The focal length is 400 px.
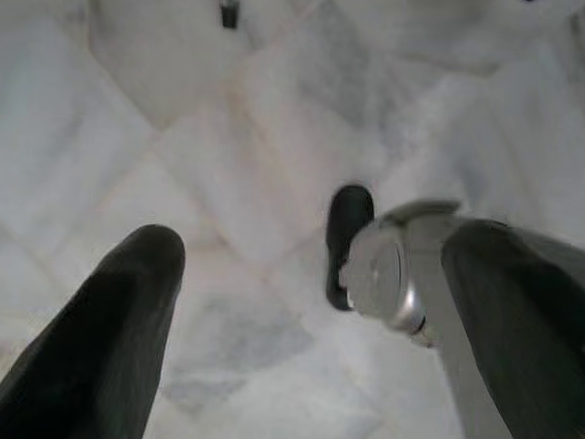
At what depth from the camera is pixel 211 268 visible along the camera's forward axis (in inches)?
24.16

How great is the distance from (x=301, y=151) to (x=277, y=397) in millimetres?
384

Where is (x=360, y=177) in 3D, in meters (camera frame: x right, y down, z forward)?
(0.100, -0.061, 0.594)

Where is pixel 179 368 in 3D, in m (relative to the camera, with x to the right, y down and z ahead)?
(-0.178, 0.236, 0.627)

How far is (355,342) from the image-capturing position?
0.621 m

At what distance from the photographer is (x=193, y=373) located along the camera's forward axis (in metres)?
0.628

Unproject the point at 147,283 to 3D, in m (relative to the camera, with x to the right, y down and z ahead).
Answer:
(-0.027, 0.012, 0.074)

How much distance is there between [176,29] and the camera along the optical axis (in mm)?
569

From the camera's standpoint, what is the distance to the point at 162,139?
1.923 ft

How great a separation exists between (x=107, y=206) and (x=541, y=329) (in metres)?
0.625

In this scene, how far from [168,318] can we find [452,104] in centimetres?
58.9

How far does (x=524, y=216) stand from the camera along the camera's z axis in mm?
604

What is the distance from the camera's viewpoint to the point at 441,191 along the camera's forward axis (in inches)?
23.56

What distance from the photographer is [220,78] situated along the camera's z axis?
57.8 centimetres

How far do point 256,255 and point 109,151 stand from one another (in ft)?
0.871

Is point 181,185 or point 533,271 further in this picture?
point 181,185

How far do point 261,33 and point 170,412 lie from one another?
1.956ft

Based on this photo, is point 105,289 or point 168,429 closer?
point 105,289

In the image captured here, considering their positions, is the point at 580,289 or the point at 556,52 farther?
the point at 556,52

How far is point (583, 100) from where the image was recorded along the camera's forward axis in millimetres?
586

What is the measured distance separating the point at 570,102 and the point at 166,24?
0.586 m
